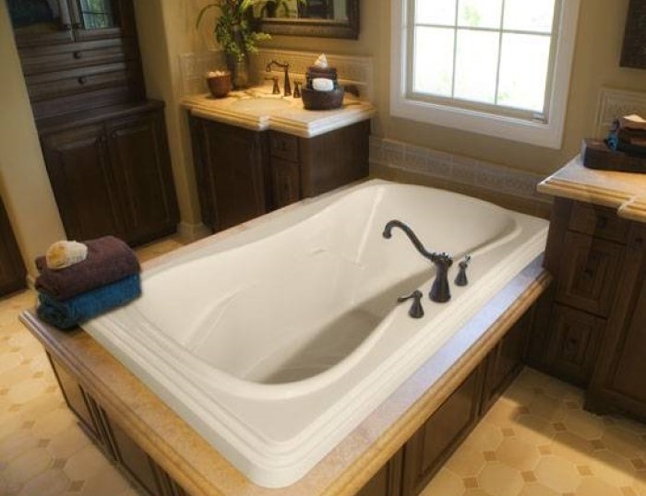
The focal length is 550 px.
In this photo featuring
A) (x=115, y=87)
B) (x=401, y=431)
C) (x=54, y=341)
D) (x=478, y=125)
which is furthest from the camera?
(x=115, y=87)

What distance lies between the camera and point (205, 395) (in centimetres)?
136

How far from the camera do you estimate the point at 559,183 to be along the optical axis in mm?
1837

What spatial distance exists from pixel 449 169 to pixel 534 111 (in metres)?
0.47

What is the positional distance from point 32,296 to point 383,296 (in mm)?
1907

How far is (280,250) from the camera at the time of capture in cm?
222

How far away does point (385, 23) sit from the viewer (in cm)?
265

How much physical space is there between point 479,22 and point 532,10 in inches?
9.4

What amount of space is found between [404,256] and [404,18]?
3.71 ft

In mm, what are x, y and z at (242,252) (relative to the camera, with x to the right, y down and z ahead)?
(-309, 16, 2098)

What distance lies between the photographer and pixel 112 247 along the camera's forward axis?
1743 mm

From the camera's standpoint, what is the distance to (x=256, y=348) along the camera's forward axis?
6.93ft

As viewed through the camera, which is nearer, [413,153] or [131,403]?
[131,403]

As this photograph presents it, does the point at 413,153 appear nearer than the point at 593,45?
No

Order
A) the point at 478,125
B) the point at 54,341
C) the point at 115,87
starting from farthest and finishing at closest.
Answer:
1. the point at 115,87
2. the point at 478,125
3. the point at 54,341

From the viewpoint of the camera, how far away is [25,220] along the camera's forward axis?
277cm

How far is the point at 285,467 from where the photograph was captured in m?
1.19

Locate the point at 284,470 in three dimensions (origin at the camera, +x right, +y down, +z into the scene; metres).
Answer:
(-0.08, 0.48, 1.19)

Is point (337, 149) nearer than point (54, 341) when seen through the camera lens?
No

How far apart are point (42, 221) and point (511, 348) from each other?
2.35 meters

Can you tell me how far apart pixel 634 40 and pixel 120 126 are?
2489 mm

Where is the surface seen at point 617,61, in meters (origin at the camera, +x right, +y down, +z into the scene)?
(1.11, -0.70, 2.06)

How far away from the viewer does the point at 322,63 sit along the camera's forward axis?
278 cm
